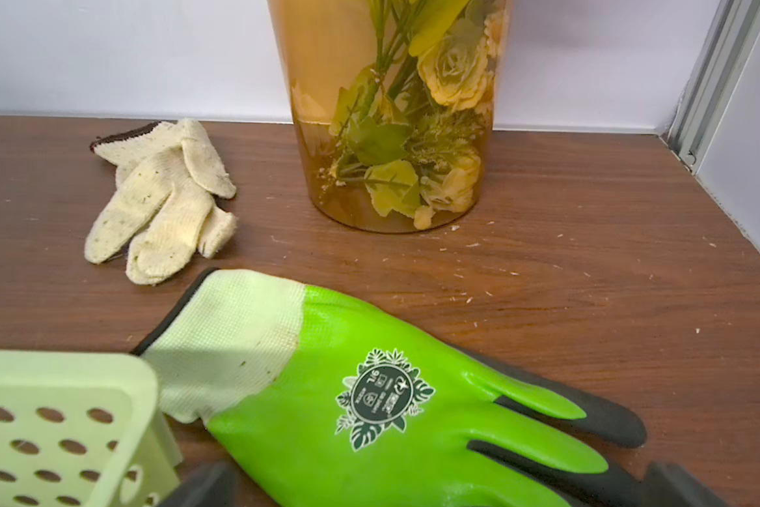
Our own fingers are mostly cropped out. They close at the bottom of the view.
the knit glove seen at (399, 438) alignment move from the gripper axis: Left: 0.8cm and down: 6.3cm.
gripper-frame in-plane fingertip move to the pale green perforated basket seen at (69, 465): Left: 12.1cm and down: 4.4cm.
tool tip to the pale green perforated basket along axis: 3.9cm.
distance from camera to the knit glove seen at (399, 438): 18.3cm.
